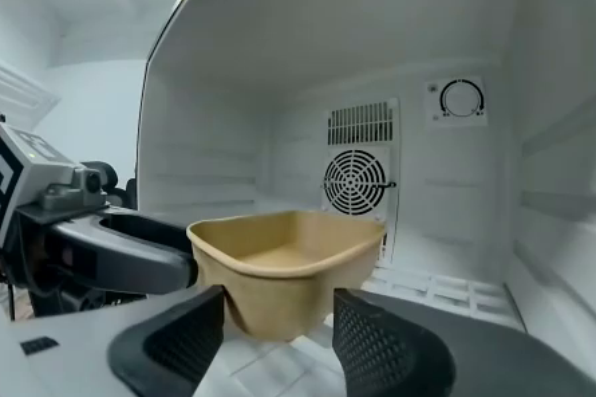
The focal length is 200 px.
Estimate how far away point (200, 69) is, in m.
0.22
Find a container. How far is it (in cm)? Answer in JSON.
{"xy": [284, 252], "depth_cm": 17.3}
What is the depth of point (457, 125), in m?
0.16
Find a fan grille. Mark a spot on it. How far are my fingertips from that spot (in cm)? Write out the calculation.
Where the fingertips would meet: at (264, 289), depth ≈ 10.7 cm
Fan grille: at (358, 181), depth ≈ 23.6 cm
Ahead = object depth - fingertip depth = 23.6 - 10.7 = 12.9 cm
Right of the fingertips ≈ 10.6 cm
Down from the fingertips ≈ -6.9 cm
Distance = sqrt(ahead^2 + right^2 + down^2) = sqrt(12.9^2 + 10.6^2 + (-6.9)^2) = 18.1 cm
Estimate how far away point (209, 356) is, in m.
0.07
